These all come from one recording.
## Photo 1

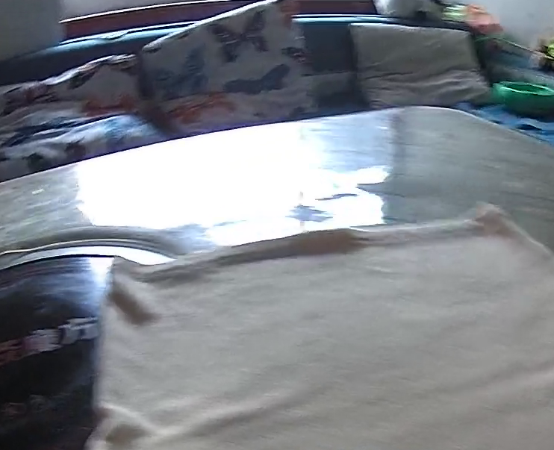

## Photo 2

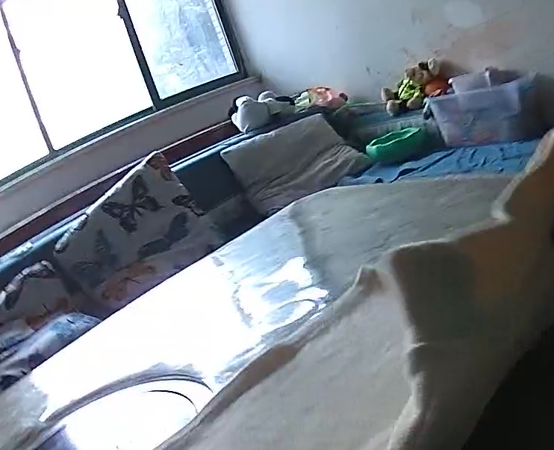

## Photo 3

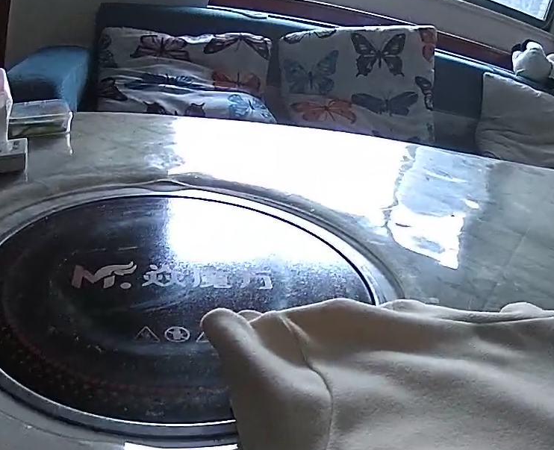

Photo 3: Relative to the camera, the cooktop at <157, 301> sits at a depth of 0.27 m.
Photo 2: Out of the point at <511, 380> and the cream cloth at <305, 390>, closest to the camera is the point at <511, 380>.
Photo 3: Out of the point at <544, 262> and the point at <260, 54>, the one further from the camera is the point at <260, 54>.
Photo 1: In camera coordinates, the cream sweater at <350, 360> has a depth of 0.25 m.
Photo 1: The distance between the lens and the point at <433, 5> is 2.40 m.
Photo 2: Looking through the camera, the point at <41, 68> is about 2.84 m away.
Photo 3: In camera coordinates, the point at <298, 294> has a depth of 0.30 m.
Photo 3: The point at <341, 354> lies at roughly 0.22 m from the camera.
